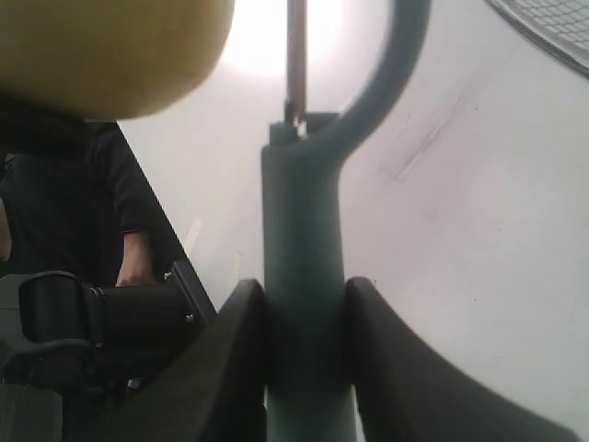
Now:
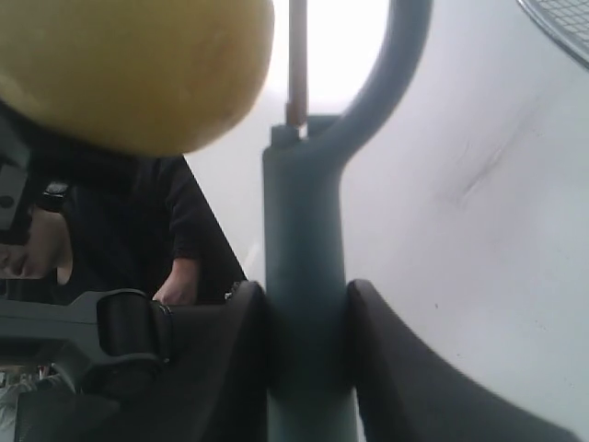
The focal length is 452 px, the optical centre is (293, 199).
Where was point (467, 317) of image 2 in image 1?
[404, 293]
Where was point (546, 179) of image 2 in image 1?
[483, 152]
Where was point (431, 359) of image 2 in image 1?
on the gripper
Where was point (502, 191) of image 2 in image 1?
[440, 165]
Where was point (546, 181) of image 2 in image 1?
[483, 155]
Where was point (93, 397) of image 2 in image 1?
[17, 386]
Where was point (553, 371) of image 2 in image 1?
[486, 345]
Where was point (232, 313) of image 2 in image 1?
on the gripper
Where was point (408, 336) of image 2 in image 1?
on the gripper
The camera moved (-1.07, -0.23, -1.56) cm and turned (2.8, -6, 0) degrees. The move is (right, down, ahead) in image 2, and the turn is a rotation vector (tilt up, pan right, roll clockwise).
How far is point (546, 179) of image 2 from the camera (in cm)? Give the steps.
In image 1: (483, 152)
Lens distortion: small
With the camera's turn undone = (483, 152) rotated by (-2.8, 6, 0) degrees = (541, 172)
Parallax in y = 172 − 179 = -7 px, too small to triangulate
Depth ≈ 25.3 cm
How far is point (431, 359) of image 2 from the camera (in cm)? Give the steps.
In image 1: it moves with the camera, so can't triangulate
Depth ≈ 7.8 cm
